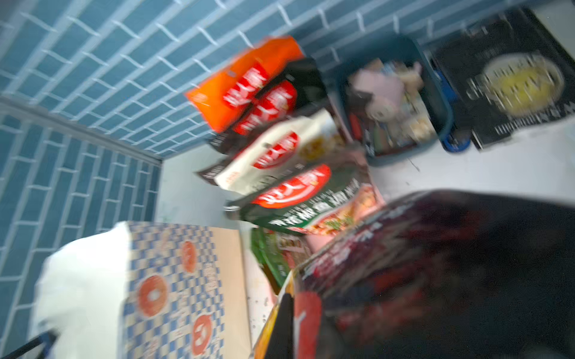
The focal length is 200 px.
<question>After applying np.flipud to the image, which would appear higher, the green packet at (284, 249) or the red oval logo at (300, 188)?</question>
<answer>the green packet</answer>
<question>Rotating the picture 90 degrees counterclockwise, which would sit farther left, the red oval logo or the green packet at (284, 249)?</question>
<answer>the red oval logo</answer>
